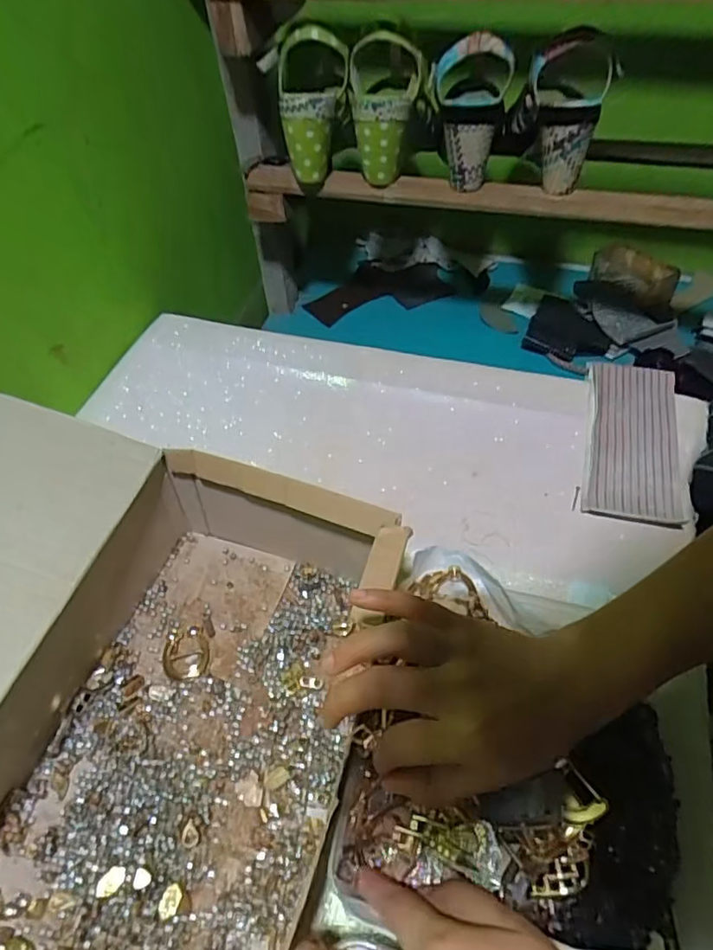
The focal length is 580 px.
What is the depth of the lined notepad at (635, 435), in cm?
55.2
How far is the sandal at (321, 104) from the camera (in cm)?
64.6
